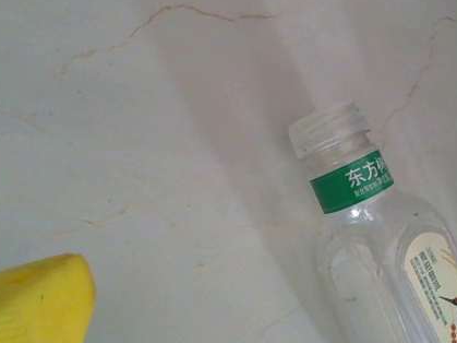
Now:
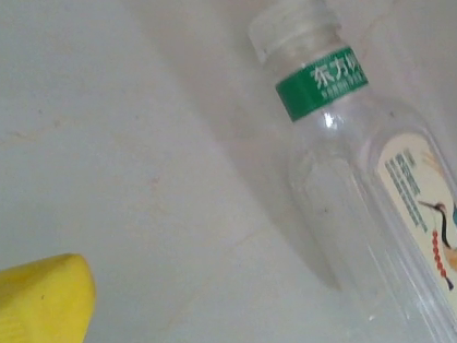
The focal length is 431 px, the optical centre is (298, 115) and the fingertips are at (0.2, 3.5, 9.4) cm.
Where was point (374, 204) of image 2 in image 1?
[400, 298]
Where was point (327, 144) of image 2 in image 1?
[358, 239]
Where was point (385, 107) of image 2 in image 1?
[410, 207]
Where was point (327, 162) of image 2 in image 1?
[357, 255]
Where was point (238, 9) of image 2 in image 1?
[276, 105]
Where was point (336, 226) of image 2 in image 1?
[362, 315]
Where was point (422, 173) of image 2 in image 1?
[442, 269]
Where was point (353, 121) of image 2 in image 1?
[382, 219]
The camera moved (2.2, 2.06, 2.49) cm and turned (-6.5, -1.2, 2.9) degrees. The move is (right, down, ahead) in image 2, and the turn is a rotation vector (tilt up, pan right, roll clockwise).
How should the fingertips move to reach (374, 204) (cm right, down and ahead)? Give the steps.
In image 1: (400, 298)
Lens distortion: small
Corrected for the turn = (400, 298) rotated by (6.5, 1.2, -2.9) degrees = (413, 238)
Parallax in x = 413 - 374 = 39 px
Pixels from centre = 413 - 298 = 115 px
Depth = (focal length * move right - pixels from centre * move ahead) / parallax = (431 * 2.2 - 115 * 2.49) / 39 = (948.2 - 286.35) / 39 = 661.85 / 39 = 17.0 cm
Right of the camera = (x - centre x) * depth / focal length = (374 - 298) * 17.0 / 431 = 3.0 cm
Down from the camera = (y - centre y) * depth / focal length = (204 - 115) * 17.0 / 431 = 3.5 cm
From the fingertips = (right, down, depth) - fingertips = (3.0, 3.5, 17.0) - (0.2, 3.5, 9.4) = (2.8, 0.0, 7.6) cm
Between the fingers? no
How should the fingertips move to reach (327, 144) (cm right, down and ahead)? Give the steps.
In image 1: (358, 239)
Lens distortion: small
Corrected for the turn = (358, 239) rotated by (6.5, 1.2, -2.9) degrees = (370, 185)
Parallax in x = 370 - 327 = 43 px
Pixels from centre = 370 - 298 = 72 px
Depth = (focal length * move right - pixels from centre * move ahead) / parallax = (431 * 2.2 - 72 * 2.49) / 43 = (948.2 - 179.28) / 43 = 768.92 / 43 = 17.9 cm
Right of the camera = (x - centre x) * depth / focal length = (327 - 298) * 17.9 / 431 = 1.2 cm
Down from the camera = (y - centre y) * depth / focal length = (144 - 115) * 17.9 / 431 = 1.2 cm
From the fingertips = (right, down, depth) - fingertips = (1.2, 1.2, 17.9) - (0.2, 3.5, 9.4) = (1.0, -2.3, 8.5) cm
Between the fingers? no
